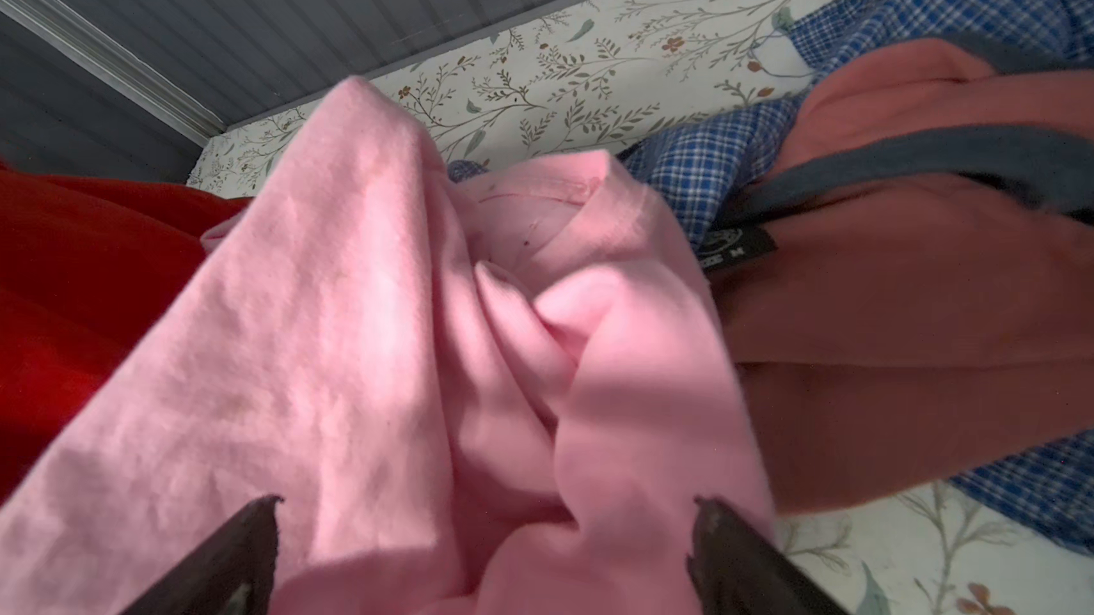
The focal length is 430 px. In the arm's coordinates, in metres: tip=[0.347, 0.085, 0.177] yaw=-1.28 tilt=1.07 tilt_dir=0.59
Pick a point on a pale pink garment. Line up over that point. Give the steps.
Pale pink garment: at (433, 357)
Spot straight below the gripper: (637, 534)
Offset right in the picture ≈ -0.014 m
Offset up in the picture ≈ 0.039 m
Picture right, in the arm's axes = (cos(yaw), sin(yaw)) = (cos(-1.28), sin(-1.28)) = (0.287, -0.958)
Picture up, in the arm's axes = (-sin(yaw), cos(yaw)) = (0.958, 0.287)
Move = offset right * picture right + offset up * picture up = -0.014 * (0.287, -0.958) + 0.039 * (0.958, 0.287) = (0.033, 0.025) m
Target = tip + move = (0.347, 0.085) + (0.033, 0.025) = (0.380, 0.110) m
Length of the move = sqrt(0.033^2 + 0.025^2) = 0.041 m
Lined up already (within 0.02 m)? 0.041 >= 0.02, so no
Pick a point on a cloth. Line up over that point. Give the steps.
Cloth: at (924, 325)
Spot straight below the gripper: (637, 534)
Offset right in the picture ≈ 0.119 m
Offset up in the picture ≈ 0.054 m
Picture right, in the arm's axes = (cos(yaw), sin(yaw)) = (cos(-1.28), sin(-1.28)) = (0.287, -0.958)
Picture up, in the arm's axes = (-sin(yaw), cos(yaw)) = (0.958, 0.287)
Move = offset right * picture right + offset up * picture up = 0.119 * (0.287, -0.958) + 0.054 * (0.958, 0.287) = (0.086, -0.099) m
Target = tip + move = (0.347, 0.085) + (0.086, -0.099) = (0.433, -0.014) m
Length of the move = sqrt(0.086^2 + (-0.099)^2) = 0.131 m
Lined up already (within 0.02 m)? 0.131 >= 0.02, so no
